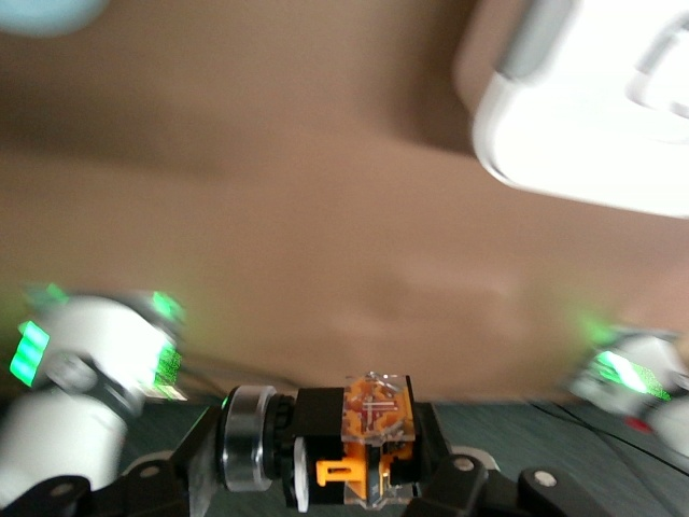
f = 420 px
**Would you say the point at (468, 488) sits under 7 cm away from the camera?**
No.

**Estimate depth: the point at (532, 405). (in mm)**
About 1046 mm.

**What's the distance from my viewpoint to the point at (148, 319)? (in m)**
About 0.636 m.

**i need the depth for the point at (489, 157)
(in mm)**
About 363 mm.

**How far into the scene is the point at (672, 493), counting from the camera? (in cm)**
About 97.7 cm.

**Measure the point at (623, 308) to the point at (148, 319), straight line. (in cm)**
About 87.2 cm.

